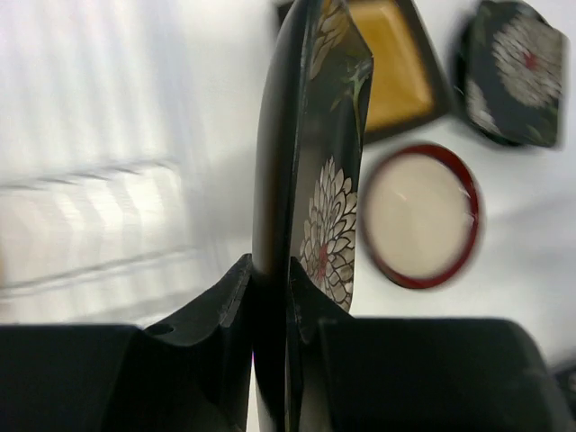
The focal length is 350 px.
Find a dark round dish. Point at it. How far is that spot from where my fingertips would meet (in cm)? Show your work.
Where the fingertips would meet: at (271, 261), depth ≈ 14.9 cm
Dark round dish: at (443, 155), depth ≈ 50.1 cm
Forward = object depth - fingertip depth = 50.1 - 14.9 = 35.2 cm
Right of the fingertips ≈ 23.3 cm
Down from the fingertips ≈ -11.1 cm
Distance = √(forward² + right² + down²) = √(35.2² + 23.3² + (-11.1)²) = 43.6 cm
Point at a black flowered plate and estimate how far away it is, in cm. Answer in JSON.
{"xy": [510, 54], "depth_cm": 53.0}
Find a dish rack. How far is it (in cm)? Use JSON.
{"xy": [106, 242], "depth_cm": 36.9}
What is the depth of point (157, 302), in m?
0.39
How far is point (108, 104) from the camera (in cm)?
36.9
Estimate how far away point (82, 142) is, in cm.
36.0
